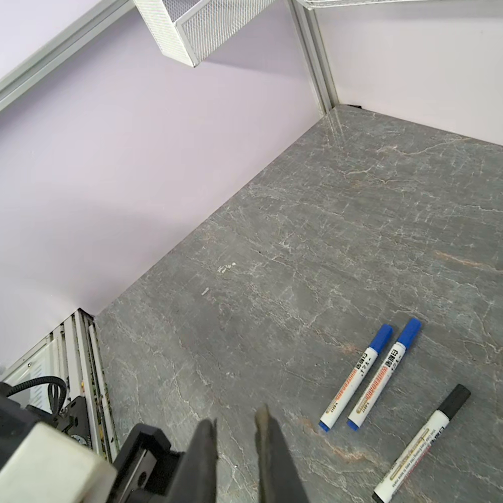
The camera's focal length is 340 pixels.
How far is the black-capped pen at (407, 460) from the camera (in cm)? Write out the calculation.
Actual size ≈ 13.7 cm
Opposite edges: (376, 502), (465, 386)
Size in pixels = sqrt((465 - 376)^2 + (502 - 386)^2) = 146 px
Depth = focal length * actual size / size in pixels = 340 * 13.7 / 146 = 31.9 cm
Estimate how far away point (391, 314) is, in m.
0.431
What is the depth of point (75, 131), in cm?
59.2
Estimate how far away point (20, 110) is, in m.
0.547
